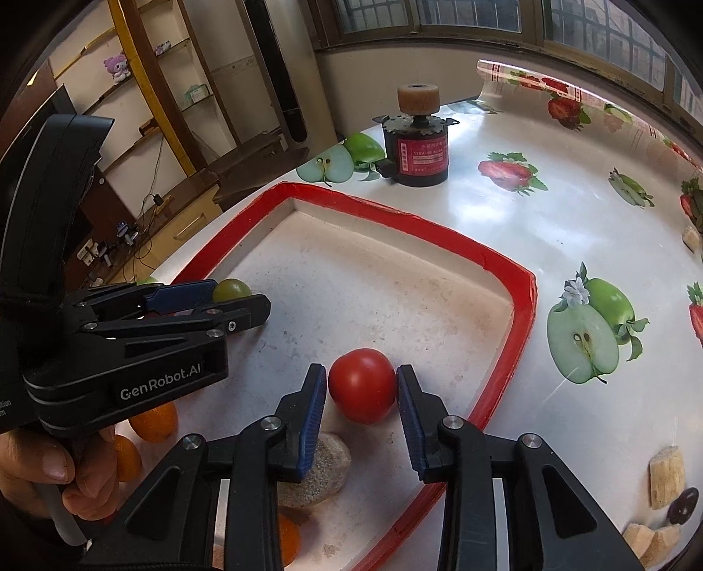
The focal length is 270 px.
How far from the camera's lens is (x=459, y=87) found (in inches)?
36.76

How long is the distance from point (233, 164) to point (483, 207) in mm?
1279

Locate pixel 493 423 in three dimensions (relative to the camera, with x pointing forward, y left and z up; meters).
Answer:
(0.114, -0.067, -0.061)

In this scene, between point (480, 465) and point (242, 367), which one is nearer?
point (480, 465)

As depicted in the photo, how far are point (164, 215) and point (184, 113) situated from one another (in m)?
0.70

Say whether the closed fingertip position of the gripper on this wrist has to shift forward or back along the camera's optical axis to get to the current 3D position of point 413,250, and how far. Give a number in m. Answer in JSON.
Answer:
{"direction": "forward", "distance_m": 0.041}

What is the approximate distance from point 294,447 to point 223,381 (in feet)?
0.34

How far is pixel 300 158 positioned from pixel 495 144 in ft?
2.81

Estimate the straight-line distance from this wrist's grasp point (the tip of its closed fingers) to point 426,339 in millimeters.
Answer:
42

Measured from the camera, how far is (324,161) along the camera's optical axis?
0.799 feet

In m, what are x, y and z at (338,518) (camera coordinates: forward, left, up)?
(0.100, 0.009, -0.104)

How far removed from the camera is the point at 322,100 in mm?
1425

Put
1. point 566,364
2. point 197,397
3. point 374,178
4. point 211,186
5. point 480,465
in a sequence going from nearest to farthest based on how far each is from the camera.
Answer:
point 480,465
point 566,364
point 197,397
point 374,178
point 211,186

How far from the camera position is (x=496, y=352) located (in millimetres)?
131

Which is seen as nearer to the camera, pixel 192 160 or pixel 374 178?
pixel 374 178

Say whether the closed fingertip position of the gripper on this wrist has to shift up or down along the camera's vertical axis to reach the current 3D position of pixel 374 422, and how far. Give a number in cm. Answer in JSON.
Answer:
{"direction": "down", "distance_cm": 1.8}

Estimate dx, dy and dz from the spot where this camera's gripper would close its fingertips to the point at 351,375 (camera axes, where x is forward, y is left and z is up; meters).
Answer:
(-0.022, 0.004, 0.007)

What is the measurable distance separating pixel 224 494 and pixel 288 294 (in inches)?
5.30

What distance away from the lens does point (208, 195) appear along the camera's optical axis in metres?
1.35

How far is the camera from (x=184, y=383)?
0.09m

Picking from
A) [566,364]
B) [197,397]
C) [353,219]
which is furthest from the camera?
[353,219]

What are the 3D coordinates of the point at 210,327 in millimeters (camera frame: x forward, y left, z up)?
(111, 68, -11)

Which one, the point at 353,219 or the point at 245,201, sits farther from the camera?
the point at 245,201

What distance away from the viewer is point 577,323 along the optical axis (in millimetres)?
129

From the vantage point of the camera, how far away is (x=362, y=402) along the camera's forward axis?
10.5cm

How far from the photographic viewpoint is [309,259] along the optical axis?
0.19 metres

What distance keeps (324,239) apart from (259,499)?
177 mm
